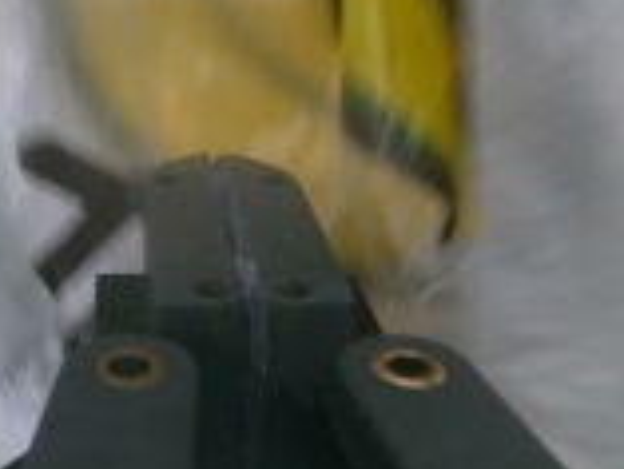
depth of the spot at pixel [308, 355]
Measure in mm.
Roughly 82 mm.
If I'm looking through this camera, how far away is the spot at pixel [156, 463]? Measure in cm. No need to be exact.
Roughly 6 cm.
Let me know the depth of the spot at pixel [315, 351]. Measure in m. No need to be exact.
Roughly 0.08 m.
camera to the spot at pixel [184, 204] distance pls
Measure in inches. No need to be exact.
Roughly 4 in.
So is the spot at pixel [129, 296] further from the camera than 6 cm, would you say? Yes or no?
Yes.
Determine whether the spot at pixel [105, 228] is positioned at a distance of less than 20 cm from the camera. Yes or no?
Yes.
